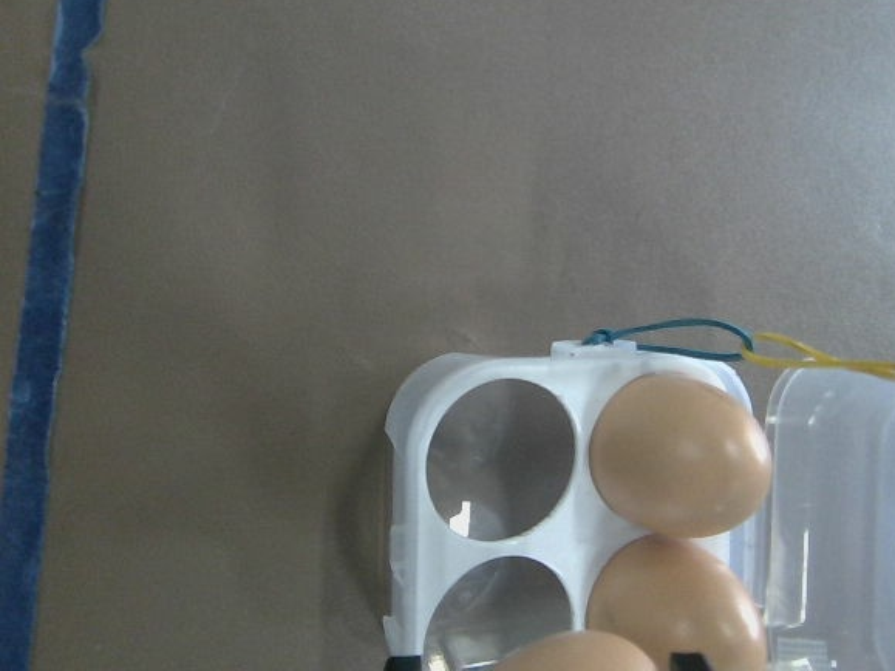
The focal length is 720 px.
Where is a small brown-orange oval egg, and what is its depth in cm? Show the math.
Position in the image: (685, 430)
Opposite edges: (591, 455), (769, 455)
Span in the image = 769 − 591 = 178 px
Actual span ≈ 4.4 cm
Distance from the camera = focal length × actual span / span in the image = 720 × 4.4 / 178 = 17.8 cm
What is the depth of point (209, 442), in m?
0.186
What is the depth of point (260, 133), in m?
0.189
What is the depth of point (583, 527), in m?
0.193
